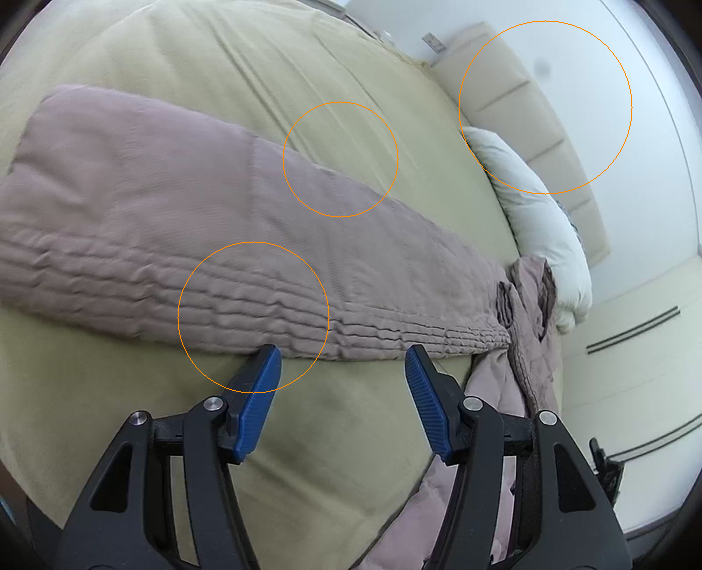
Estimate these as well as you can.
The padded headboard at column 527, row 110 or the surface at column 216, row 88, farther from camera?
The padded headboard at column 527, row 110

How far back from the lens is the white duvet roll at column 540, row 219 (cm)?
79.8 cm

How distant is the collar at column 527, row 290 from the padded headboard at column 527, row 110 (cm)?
156.1 cm

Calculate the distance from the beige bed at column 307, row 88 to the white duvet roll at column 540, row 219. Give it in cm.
92.4 cm

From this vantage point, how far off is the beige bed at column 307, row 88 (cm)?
29.6 cm

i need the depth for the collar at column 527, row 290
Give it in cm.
48.9 cm

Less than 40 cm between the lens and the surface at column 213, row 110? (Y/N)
Y

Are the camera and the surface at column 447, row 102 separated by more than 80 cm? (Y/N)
Y

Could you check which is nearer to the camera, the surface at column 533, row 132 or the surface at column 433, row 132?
The surface at column 433, row 132

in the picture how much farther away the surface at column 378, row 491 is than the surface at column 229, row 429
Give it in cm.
9.4 cm

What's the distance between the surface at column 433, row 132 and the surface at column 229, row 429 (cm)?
80.6 cm

